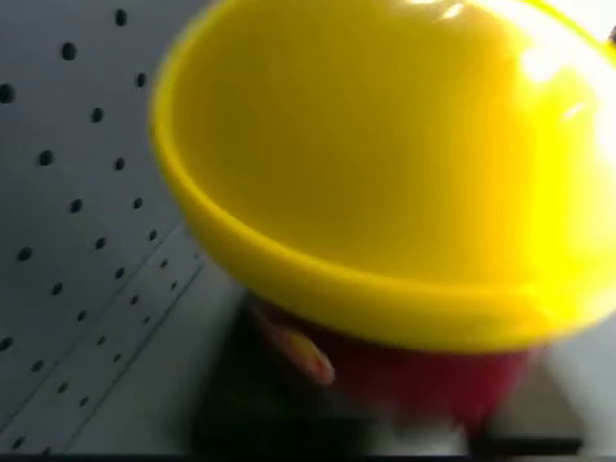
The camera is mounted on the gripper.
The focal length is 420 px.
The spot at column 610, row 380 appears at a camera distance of 22.6 centimeters.
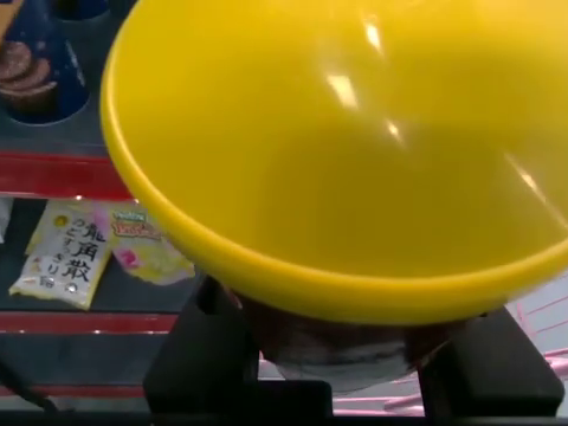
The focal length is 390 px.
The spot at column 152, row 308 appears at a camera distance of 67.2 centimeters.
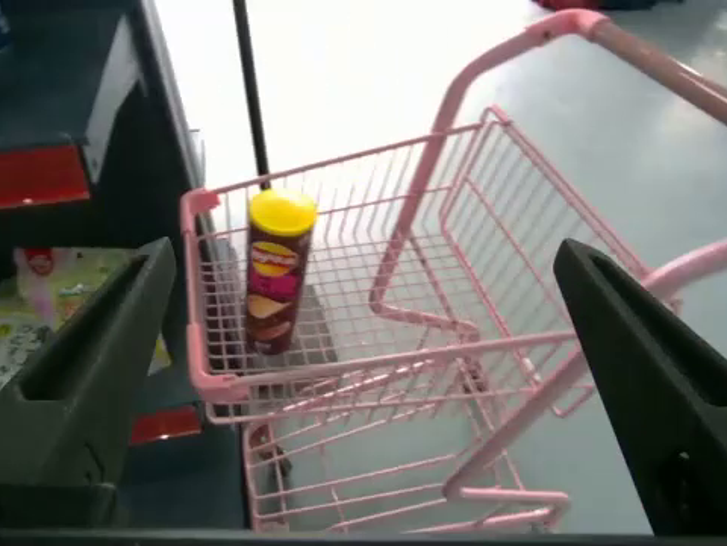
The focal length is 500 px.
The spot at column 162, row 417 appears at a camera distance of 66.7 centimeters.
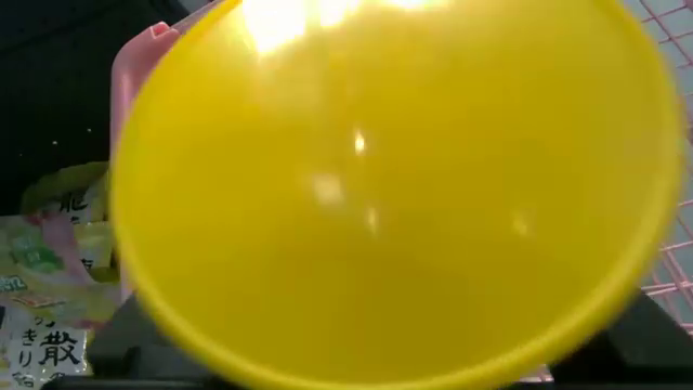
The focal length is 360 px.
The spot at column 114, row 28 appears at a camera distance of 30.7 centimeters.
